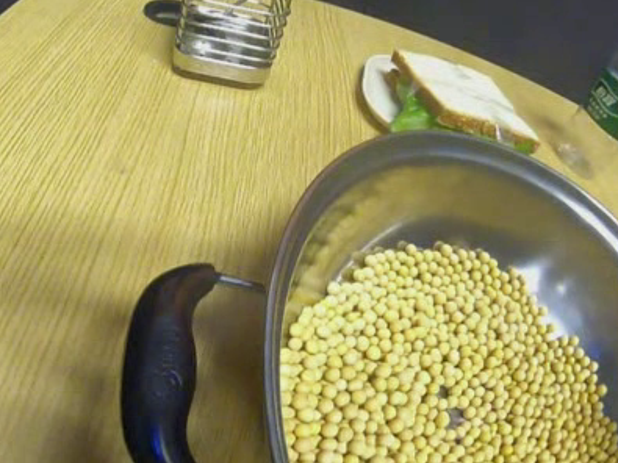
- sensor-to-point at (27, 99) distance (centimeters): 27.8
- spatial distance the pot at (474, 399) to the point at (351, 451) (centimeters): 8.4
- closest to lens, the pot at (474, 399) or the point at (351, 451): point at (351, 451)
